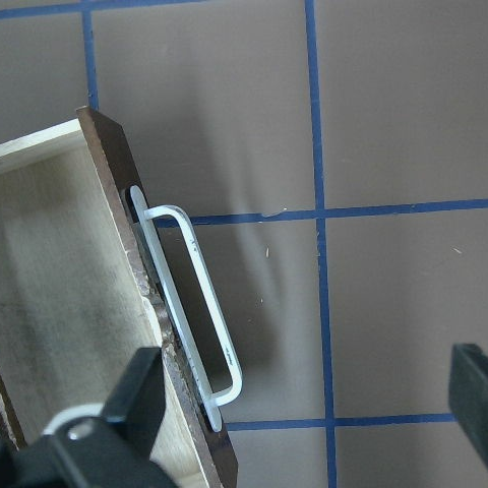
In the direction the gripper is pointing, how far off is the handle at pixel column 212, row 401?
(1) 5.9 cm (2) 36.5 cm (3) 19.9 cm (4) 10.9 cm
3
Which way to the handle at pixel column 212, row 401 from the tool tip, left or right?
(1) right (2) left
2
Robot, how far up or down in your own frame do you need to shift to line up with the handle at pixel column 212, row 401?
(1) 13.3 cm up (2) 13.3 cm down
2
